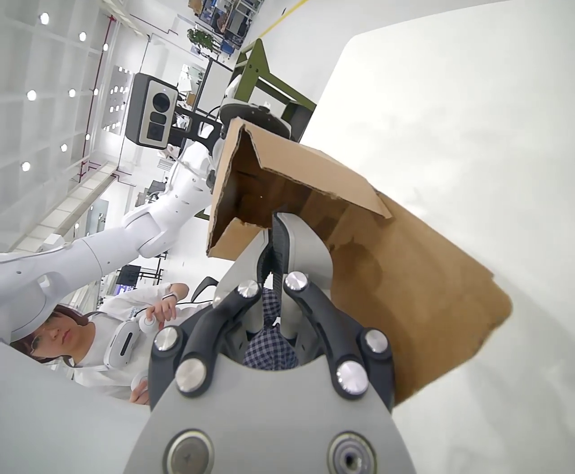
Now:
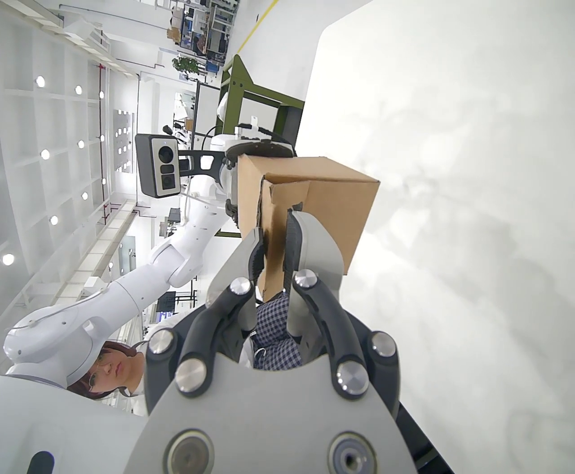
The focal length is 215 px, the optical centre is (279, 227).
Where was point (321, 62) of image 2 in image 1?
[342, 67]
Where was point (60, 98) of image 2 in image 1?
[61, 41]
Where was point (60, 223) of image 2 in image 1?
[32, 171]
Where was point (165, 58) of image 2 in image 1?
[181, 26]
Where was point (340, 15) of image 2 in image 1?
[365, 30]
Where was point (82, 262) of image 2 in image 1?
[47, 217]
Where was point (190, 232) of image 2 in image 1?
[171, 203]
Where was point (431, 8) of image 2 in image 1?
[460, 41]
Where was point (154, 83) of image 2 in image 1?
[163, 48]
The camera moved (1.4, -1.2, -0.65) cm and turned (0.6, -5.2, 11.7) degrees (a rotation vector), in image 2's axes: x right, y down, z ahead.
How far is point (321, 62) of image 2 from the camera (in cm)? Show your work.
Match in image 1: (342, 67)
Lens distortion: too large to triangulate
Depth ≈ 49.9 cm
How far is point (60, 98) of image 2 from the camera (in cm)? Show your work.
Match in image 1: (61, 41)
Lens distortion: too large to triangulate
Depth ≈ 380.2 cm
